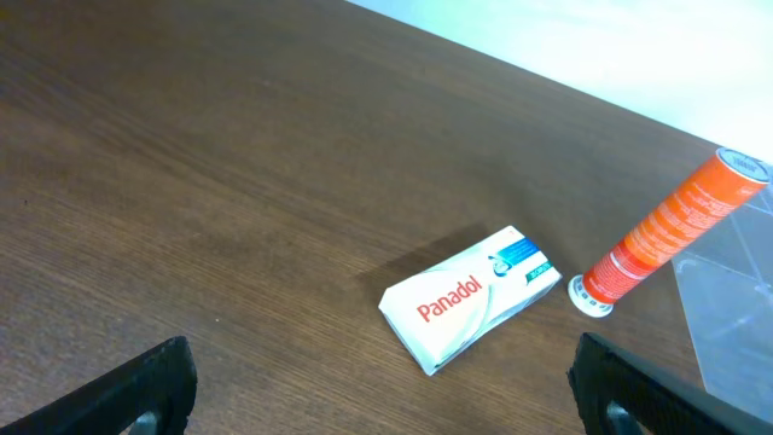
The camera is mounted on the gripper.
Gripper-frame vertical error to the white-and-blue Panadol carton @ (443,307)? 7.6 cm down
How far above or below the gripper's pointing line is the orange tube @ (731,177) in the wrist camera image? 0.4 cm up
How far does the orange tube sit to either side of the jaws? 17.5 cm right
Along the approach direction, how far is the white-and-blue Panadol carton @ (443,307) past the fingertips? 11.3 cm
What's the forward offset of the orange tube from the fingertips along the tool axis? 11.6 cm
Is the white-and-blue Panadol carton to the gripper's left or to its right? right
